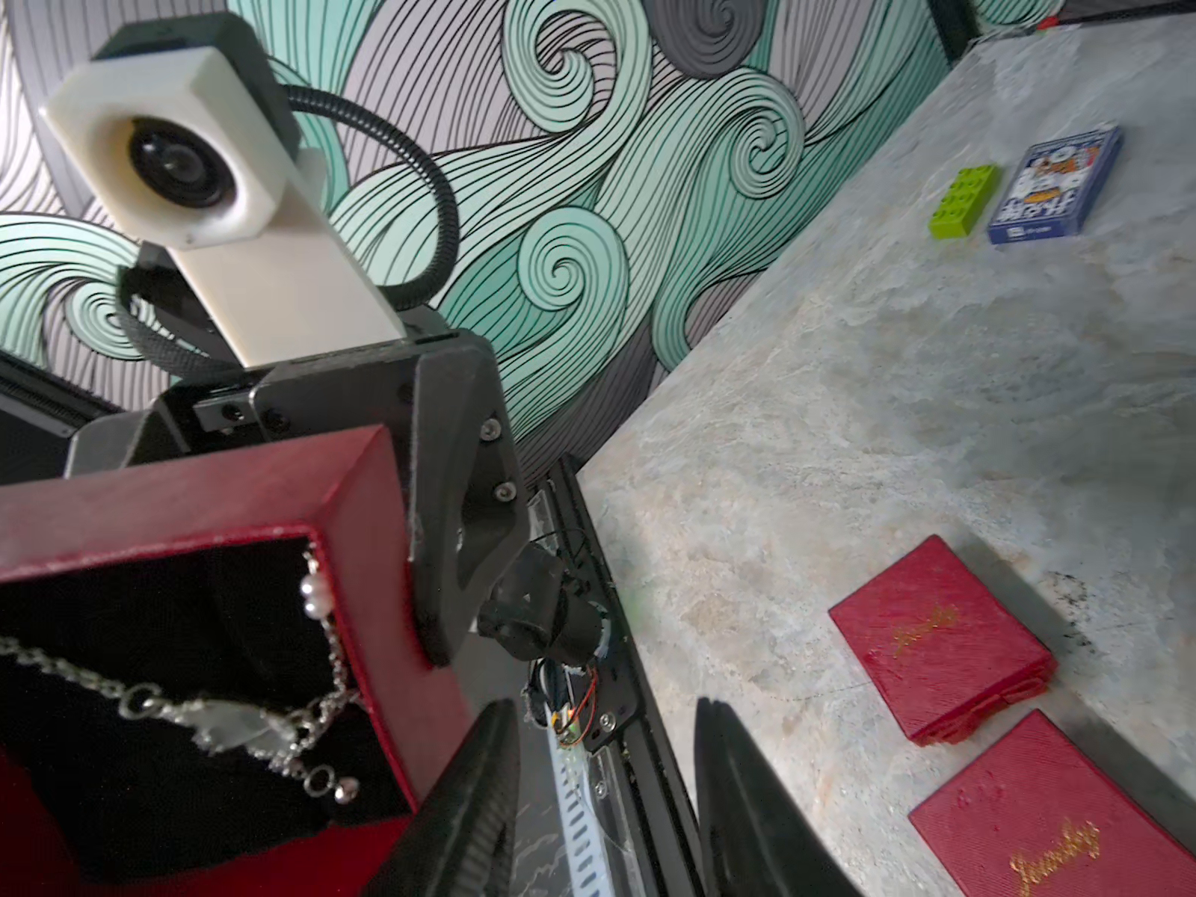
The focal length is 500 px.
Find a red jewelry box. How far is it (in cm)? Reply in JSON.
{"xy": [952, 658], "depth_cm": 28.7}
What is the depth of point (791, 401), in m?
0.517
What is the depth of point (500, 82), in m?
0.545
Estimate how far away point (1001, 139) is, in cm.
50.7
